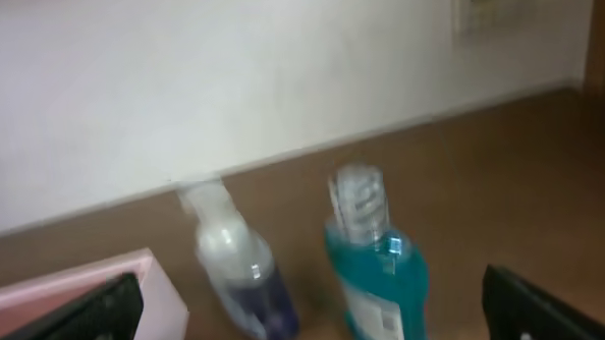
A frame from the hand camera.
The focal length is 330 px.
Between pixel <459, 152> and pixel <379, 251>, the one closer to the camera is pixel <379, 251>.
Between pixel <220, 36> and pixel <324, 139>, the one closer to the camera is pixel <220, 36>.
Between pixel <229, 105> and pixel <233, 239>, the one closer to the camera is pixel <233, 239>.
